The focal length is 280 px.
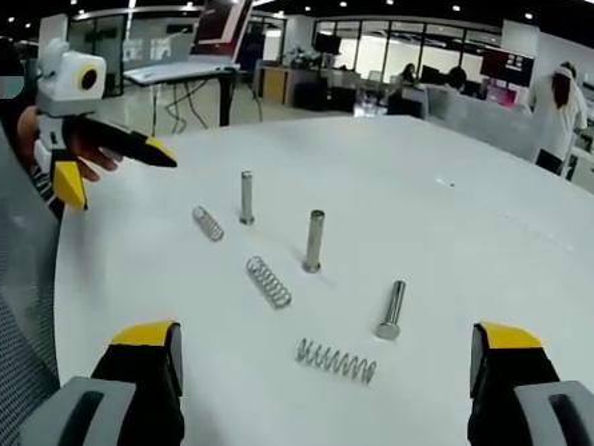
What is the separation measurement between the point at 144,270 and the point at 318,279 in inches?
6.33

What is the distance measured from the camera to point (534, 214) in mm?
393

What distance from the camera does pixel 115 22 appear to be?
11.672ft

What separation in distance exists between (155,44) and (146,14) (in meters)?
0.766

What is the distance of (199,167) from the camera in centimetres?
44.5

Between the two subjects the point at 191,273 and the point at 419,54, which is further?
the point at 419,54

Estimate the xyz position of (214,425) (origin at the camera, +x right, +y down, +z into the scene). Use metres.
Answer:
(-0.050, 0.119, 0.129)

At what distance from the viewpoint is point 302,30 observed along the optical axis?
4.706 m

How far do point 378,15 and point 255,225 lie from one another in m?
5.683

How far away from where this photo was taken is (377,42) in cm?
441.7

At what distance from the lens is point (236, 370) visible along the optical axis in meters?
0.165

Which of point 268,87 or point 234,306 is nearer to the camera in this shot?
point 234,306

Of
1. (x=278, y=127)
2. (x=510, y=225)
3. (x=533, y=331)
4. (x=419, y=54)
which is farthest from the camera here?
(x=419, y=54)

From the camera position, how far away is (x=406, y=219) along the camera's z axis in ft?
1.139

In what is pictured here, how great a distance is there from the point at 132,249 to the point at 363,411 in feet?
0.832

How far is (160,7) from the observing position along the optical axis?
12.539 ft

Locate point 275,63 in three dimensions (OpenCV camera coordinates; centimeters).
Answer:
(-44.9, -300.7, 474.3)

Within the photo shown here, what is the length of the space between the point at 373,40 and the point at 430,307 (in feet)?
18.620

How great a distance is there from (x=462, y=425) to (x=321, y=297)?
0.152 meters

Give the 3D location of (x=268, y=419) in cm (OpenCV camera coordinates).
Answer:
(-1.9, 11.6, 13.7)

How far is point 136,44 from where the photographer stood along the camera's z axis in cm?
398.4

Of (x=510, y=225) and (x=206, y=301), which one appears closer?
(x=206, y=301)

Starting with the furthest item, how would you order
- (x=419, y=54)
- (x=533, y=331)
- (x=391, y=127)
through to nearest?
(x=419, y=54) → (x=391, y=127) → (x=533, y=331)
